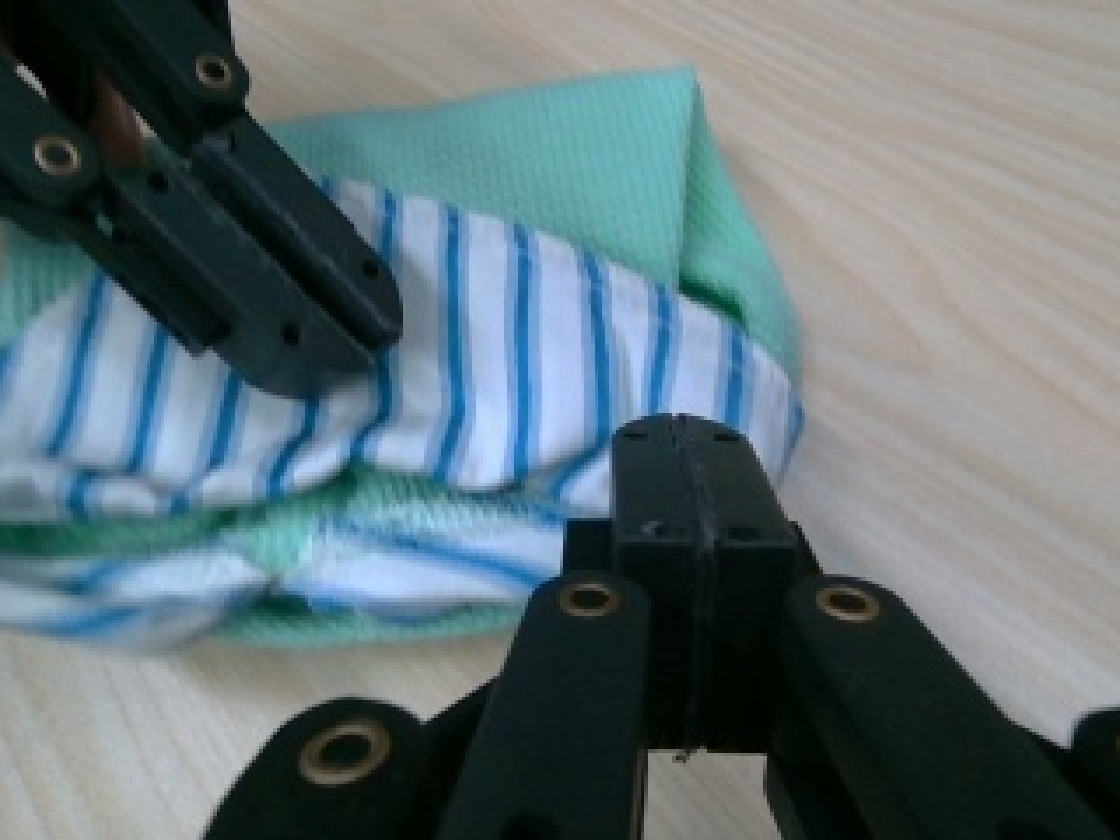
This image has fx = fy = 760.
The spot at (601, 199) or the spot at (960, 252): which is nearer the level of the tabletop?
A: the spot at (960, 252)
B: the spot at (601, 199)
A
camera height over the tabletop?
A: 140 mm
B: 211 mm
A
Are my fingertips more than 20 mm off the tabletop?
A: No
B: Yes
B
